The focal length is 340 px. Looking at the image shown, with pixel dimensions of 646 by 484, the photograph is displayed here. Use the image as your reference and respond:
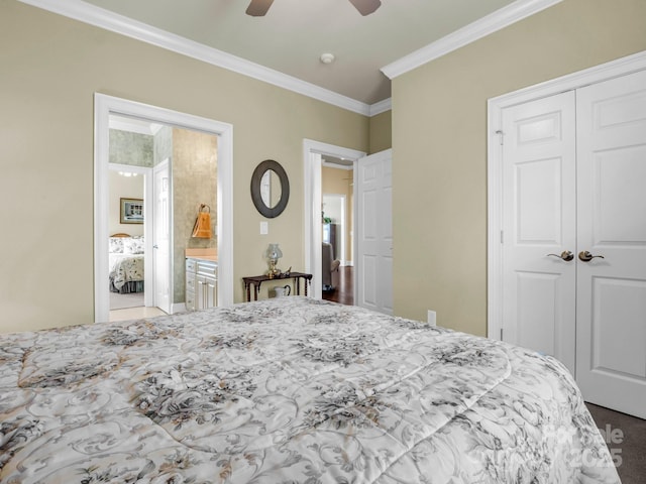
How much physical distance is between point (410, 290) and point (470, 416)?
266cm

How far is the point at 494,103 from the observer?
2.69 meters

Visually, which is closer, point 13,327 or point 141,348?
point 141,348

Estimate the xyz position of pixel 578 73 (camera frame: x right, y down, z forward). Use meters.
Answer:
(1.68, -1.11, 2.26)

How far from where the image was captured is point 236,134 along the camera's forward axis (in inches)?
131

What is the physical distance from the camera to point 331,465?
22.0 inches

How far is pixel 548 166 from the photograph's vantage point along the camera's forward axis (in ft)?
7.93

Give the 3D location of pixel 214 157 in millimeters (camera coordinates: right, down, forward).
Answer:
(-1572, -1221, 4988)

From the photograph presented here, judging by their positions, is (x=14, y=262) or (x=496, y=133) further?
(x=496, y=133)

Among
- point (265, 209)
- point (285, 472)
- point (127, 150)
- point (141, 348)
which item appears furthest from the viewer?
point (127, 150)

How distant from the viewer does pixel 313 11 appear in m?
2.58

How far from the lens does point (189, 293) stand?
14.9 feet

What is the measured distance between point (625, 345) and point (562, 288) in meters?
0.45

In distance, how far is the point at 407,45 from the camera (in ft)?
9.99

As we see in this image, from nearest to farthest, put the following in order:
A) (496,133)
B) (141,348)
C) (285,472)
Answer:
(285,472) → (141,348) → (496,133)

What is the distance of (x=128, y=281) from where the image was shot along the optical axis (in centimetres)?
634

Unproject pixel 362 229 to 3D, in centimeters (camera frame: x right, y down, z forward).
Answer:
(51, -16, 439)

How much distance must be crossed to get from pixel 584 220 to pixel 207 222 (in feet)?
13.7

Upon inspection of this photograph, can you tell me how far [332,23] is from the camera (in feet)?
8.95

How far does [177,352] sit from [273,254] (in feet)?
7.87

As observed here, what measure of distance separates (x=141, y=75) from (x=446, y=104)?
255 centimetres

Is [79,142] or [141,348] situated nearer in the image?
[141,348]

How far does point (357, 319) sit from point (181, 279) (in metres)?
3.78
